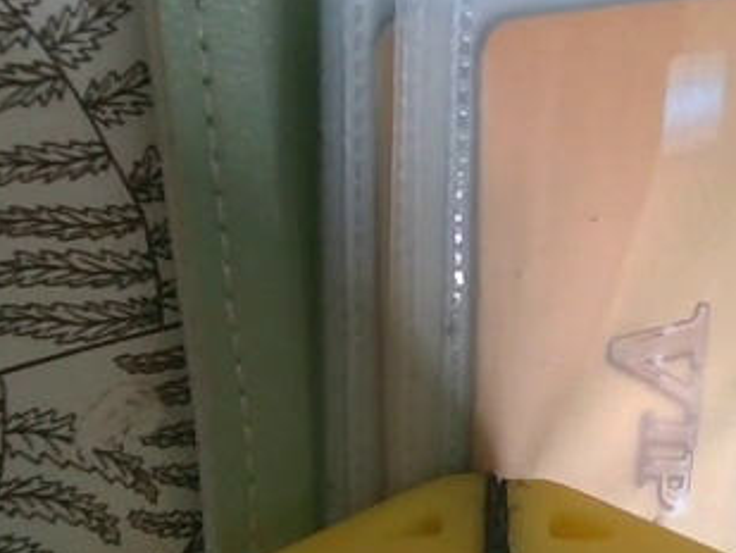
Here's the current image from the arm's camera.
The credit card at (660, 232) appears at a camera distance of 95 mm.
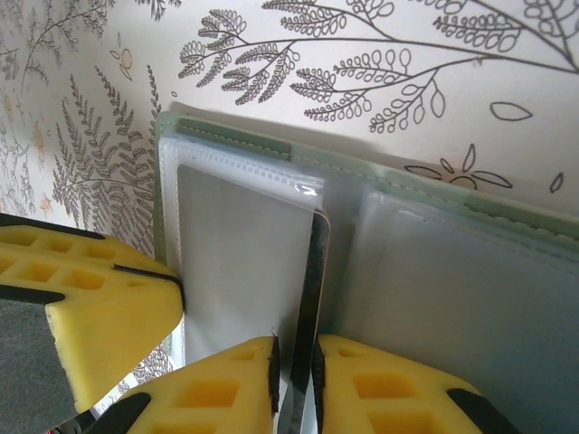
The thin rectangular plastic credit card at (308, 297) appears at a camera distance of 92 mm.
